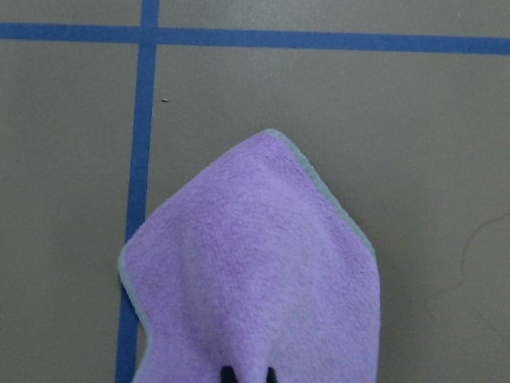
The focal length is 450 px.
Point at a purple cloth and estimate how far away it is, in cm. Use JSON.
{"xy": [249, 274], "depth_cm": 19.9}
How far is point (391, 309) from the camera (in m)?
0.23
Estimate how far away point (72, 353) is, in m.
0.23
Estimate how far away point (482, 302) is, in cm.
23.5
